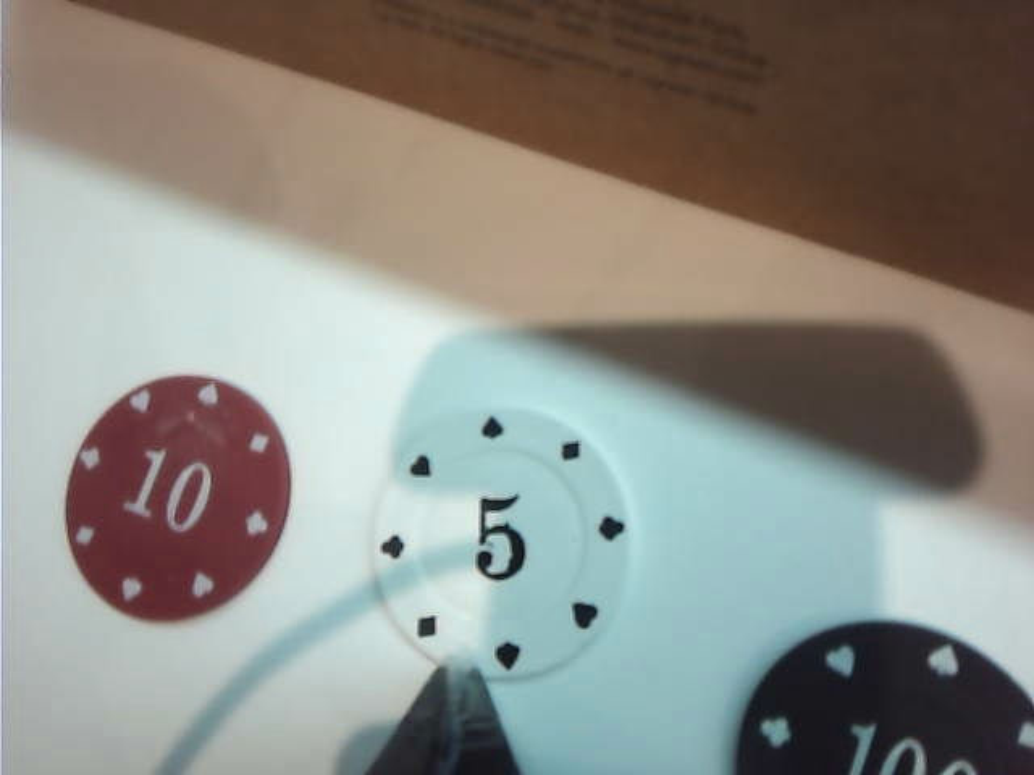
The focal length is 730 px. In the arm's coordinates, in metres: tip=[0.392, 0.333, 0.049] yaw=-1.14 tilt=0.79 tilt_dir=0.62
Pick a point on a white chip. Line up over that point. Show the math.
White chip: pixel (501, 541)
Where the gripper would land: (478, 659)
Offset right in the image ≈ 0.003 m
Offset up in the image ≈ 0.018 m
Image right, in the arm's axes = (cos(yaw), sin(yaw)) = (cos(-1.14), sin(-1.14)) = (0.418, -0.909)
Image up, in the arm's axes = (-sin(yaw), cos(yaw)) = (0.909, 0.418)
Move = offset right × image right + offset up × image up = 0.003 × (0.418, -0.909) + 0.018 × (0.909, 0.418) = (0.018, 0.005) m
Goal = tip + move = (0.392, 0.333) + (0.018, 0.005) = (0.410, 0.338) m
Length of the move = √(0.018² + 0.005²) = 0.019 m
Lined up before moving (within 0.02 m)? 0.019 < 0.02, so yes
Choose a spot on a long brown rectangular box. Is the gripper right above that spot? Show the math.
Long brown rectangular box: pixel (860, 128)
Where the gripper would land: (478, 659)
Offset right in the image ≈ 0.049 m
Offset up in the image ≈ 0.062 m
Image right, in the arm's axes = (cos(yaw), sin(yaw)) = (cos(-1.14), sin(-1.14)) = (0.418, -0.909)
Image up, in the arm's axes = (-sin(yaw), cos(yaw)) = (0.909, 0.418)
Move = offset right × image right + offset up × image up = 0.049 × (0.418, -0.909) + 0.062 × (0.909, 0.418) = (0.077, -0.019) m
Goal = tip + move = (0.392, 0.333) + (0.077, -0.019) = (0.469, 0.314) m
Length of the move = √(0.077² + (-0.019)²) = 0.079 m
Lined up (within 0.02 m)? 0.079 ≥ 0.02, so no
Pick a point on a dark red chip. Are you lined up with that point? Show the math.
Dark red chip: pixel (178, 499)
Where the gripper would land: (478, 659)
Offset right in the image ≈ -0.050 m
Offset up in the image ≈ 0.023 m
Image right, in the arm's axes = (cos(yaw), sin(yaw)) = (cos(-1.14), sin(-1.14)) = (0.418, -0.909)
Image up, in the arm's axes = (-sin(yaw), cos(yaw)) = (0.909, 0.418)
Move = offset right × image right + offset up × image up = -0.050 × (0.418, -0.909) + 0.023 × (0.909, 0.418) = (0.000, 0.055) m
Goal = tip + move = (0.392, 0.333) + (0.000, 0.055) = (0.392, 0.388) m
Length of the move = √(0.000² + 0.055²) = 0.055 m
Lined up (within 0.02 m)? 0.055 ≥ 0.02, so no
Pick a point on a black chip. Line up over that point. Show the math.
Black chip: pixel (874, 698)
Where the gripper would land: (478, 659)
Offset right in the image ≈ 0.053 m
Offset up in the image ≈ -0.001 m
Image right, in the arm's axes = (cos(yaw), sin(yaw)) = (cos(-1.14), sin(-1.14)) = (0.418, -0.909)
Image up, in the arm's axes = (-sin(yaw), cos(yaw)) = (0.909, 0.418)
Move = offset right × image right + offset up × image up = 0.053 × (0.418, -0.909) + (-0.001) × (0.909, 0.418) = (0.021, -0.049) m
Goal = tip + move = (0.392, 0.333) + (0.021, -0.049) = (0.413, 0.284) m
Length of the move = √(0.021² + (-0.049)²) = 0.053 m
Lined up before moving (within 0.02 m)? 0.053 ≥ 0.02, so no
